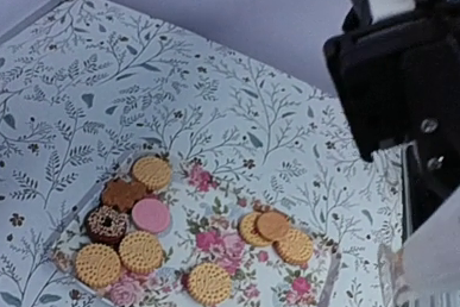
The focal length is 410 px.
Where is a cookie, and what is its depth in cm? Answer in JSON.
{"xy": [140, 249], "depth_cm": 41.7}
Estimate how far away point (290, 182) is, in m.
0.566
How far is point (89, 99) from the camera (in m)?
0.553
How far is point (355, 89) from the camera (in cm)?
14.9
